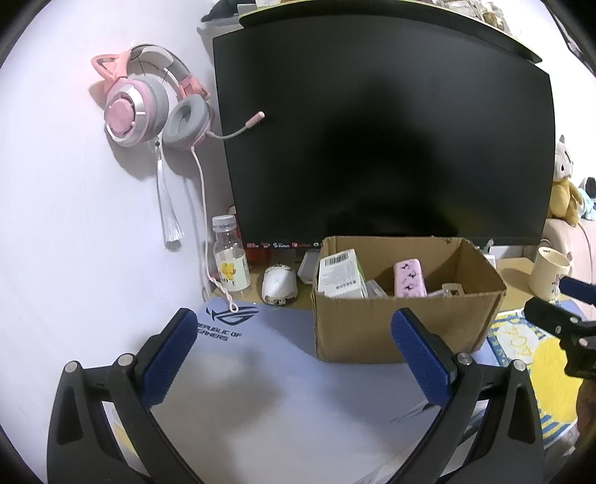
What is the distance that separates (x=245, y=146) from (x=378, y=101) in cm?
19.5

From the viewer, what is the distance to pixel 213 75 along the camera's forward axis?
1.416 feet

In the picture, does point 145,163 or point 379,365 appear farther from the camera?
point 145,163

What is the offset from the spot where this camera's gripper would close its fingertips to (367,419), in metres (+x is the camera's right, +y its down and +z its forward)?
(0.073, 0.141, 0.040)

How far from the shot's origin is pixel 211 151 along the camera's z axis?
1.538 ft

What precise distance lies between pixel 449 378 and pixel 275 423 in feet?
0.654

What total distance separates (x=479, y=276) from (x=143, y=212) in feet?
1.646

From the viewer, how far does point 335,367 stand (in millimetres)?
243

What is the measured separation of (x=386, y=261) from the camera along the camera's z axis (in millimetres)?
339

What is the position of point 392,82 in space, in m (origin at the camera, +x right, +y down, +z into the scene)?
(0.130, -0.212, 0.228)

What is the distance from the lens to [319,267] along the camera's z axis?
273 millimetres

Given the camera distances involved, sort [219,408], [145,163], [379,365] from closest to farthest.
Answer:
1. [219,408]
2. [379,365]
3. [145,163]

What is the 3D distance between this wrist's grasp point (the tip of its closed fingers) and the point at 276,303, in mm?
251

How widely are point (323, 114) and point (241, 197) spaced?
0.174 meters

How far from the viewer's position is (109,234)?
0.772 ft

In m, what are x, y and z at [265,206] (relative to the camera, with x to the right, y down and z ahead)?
(-0.044, -0.057, 0.345)

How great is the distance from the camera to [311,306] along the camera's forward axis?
0.362 m

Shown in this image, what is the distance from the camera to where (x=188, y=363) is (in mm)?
254

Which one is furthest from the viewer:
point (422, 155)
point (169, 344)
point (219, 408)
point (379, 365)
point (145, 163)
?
point (145, 163)

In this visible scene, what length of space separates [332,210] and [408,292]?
157 mm

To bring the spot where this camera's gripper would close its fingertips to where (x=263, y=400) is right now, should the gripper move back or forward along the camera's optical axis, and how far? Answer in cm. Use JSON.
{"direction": "forward", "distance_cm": 7.6}

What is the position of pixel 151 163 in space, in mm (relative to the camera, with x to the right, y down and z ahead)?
(-233, -130, 304)

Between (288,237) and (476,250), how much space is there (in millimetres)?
292

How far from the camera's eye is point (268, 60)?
0.782 feet

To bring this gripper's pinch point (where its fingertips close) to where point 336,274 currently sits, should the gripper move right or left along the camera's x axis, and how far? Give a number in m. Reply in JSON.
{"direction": "right", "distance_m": 0.046}

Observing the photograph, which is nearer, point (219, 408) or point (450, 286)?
point (219, 408)

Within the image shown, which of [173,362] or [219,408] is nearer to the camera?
[173,362]
